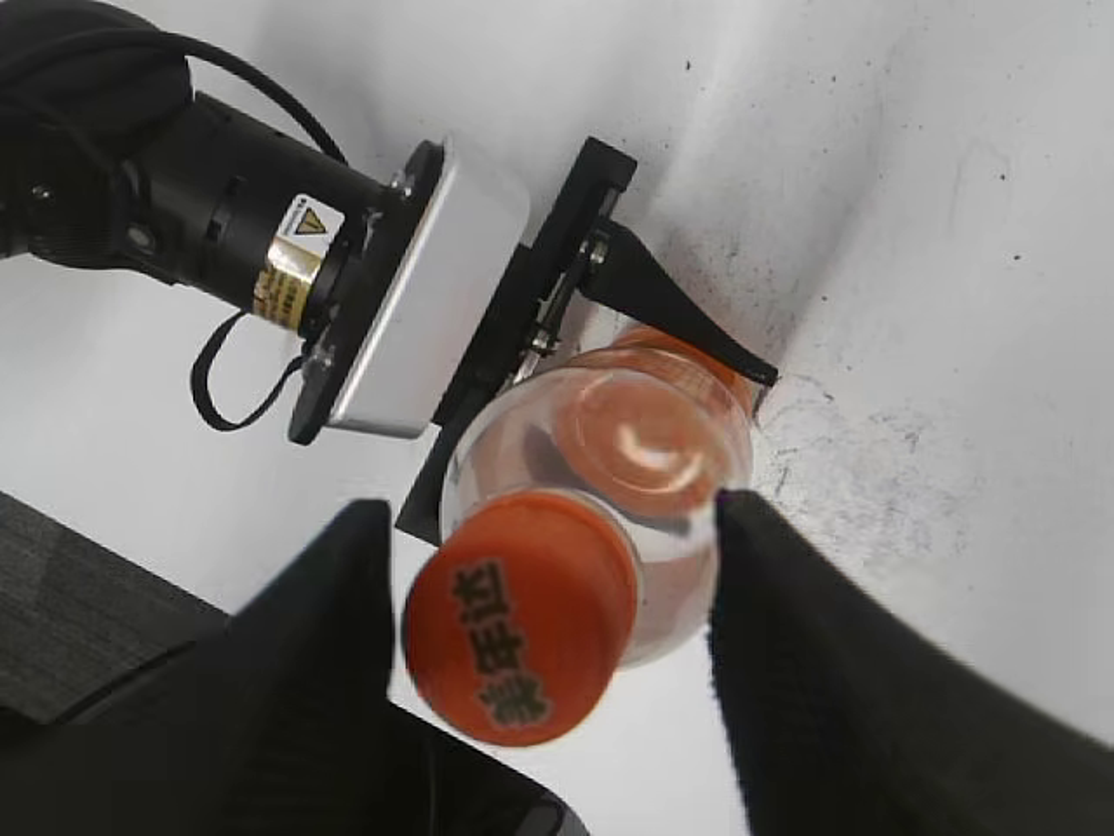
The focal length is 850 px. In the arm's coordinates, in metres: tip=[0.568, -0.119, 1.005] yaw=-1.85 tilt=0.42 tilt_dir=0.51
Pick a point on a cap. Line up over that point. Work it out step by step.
Cap: pixel (519, 612)
Where the gripper would land: (553, 566)
Offset right in the image ≈ 0.002 m
Offset up in the image ≈ 0.003 m
Image right, in the arm's axes = (cos(yaw), sin(yaw)) = (cos(-1.85), sin(-1.85)) = (-0.276, -0.961)
Image up, in the arm's axes = (-sin(yaw), cos(yaw)) = (0.961, -0.276)
Move = offset right × image right + offset up × image up = 0.002 × (-0.276, -0.961) + 0.003 × (0.961, -0.276) = (0.002, -0.003) m
Target = tip + move = (0.568, -0.119) + (0.002, -0.003) = (0.570, -0.122) m
Distance to move = √(0.002² + (-0.003)²) = 0.004 m
Lined up before the move (within 0.02 m)? 0.004 < 0.02, so yes
